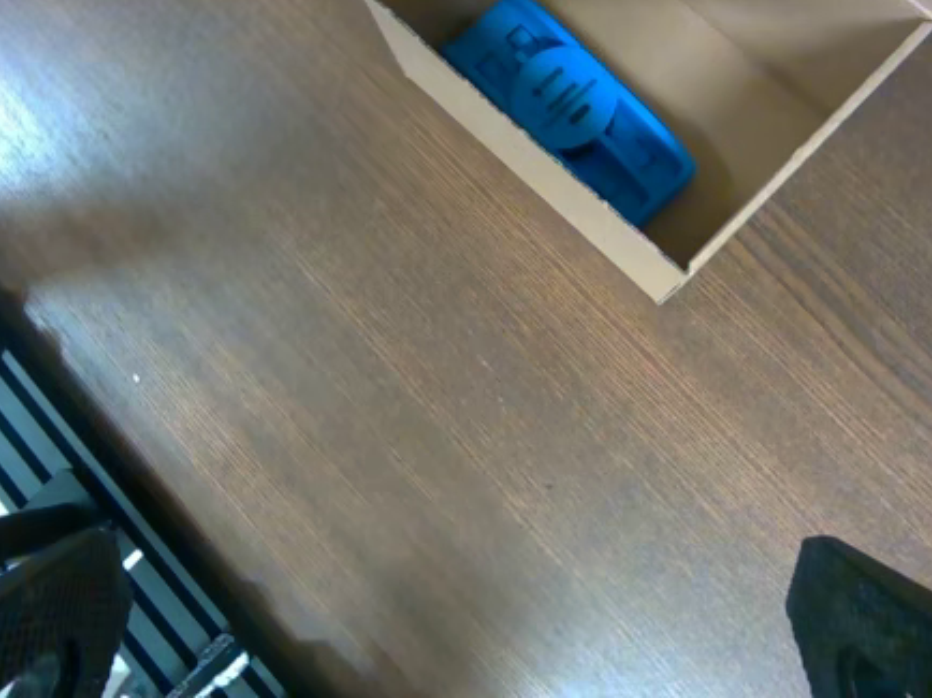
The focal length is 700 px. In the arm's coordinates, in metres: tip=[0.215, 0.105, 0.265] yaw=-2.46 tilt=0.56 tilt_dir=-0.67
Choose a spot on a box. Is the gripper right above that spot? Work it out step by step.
Box: pixel (752, 20)
Spot straight below the gripper: (532, 436)
Error right in the picture ≈ 0.112 m
Error up in the picture ≈ 0.209 m
Picture right, in the arm's axes = (cos(yaw), sin(yaw)) = (cos(-2.46), sin(-2.46)) = (-0.777, -0.630)
Picture up, in the arm's axes = (-sin(yaw), cos(yaw)) = (0.630, -0.777)
Move = error right * picture right + error up * picture up = 0.112 * (-0.777, -0.630) + 0.209 * (0.630, -0.777) = (0.045, -0.233) m
New position = tip + move = (0.215, 0.105) + (0.045, -0.233) = (0.260, -0.128) m
Distance to move = sqrt(0.045^2 + (-0.233)^2) = 0.237 m
Lined up (within 0.02 m)? 0.237 >= 0.02, so no
